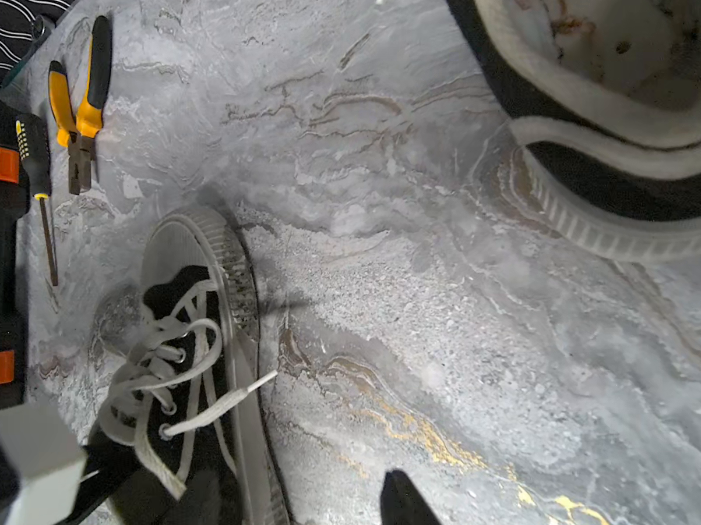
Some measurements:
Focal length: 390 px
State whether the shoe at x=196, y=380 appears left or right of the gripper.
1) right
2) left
2
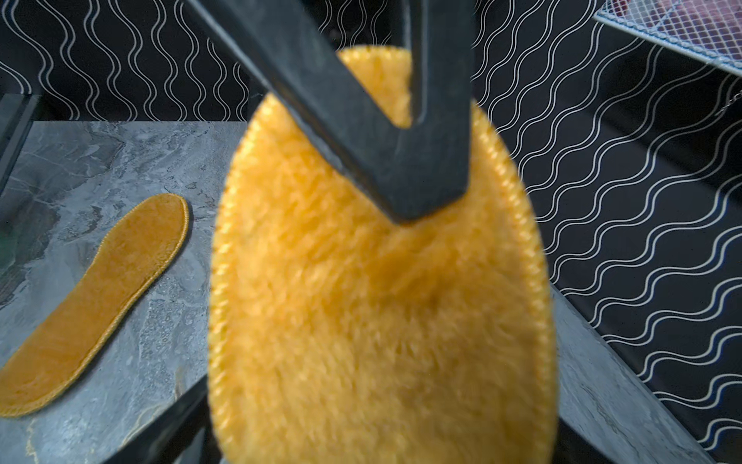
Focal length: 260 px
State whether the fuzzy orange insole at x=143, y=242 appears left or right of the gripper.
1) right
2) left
2
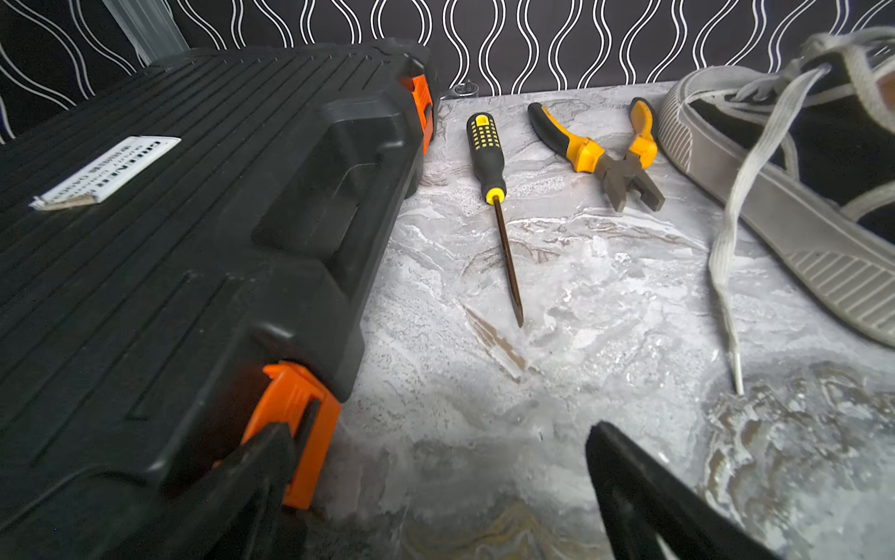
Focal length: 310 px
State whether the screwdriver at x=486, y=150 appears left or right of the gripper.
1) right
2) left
1
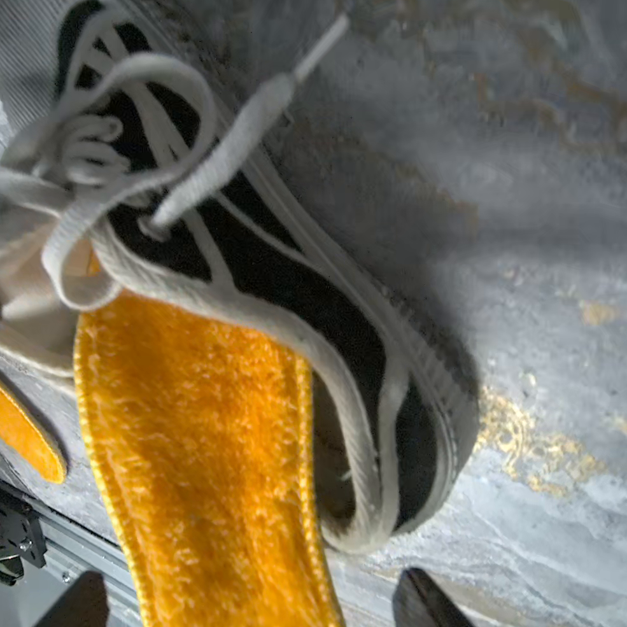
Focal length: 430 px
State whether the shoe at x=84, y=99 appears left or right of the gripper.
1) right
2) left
2
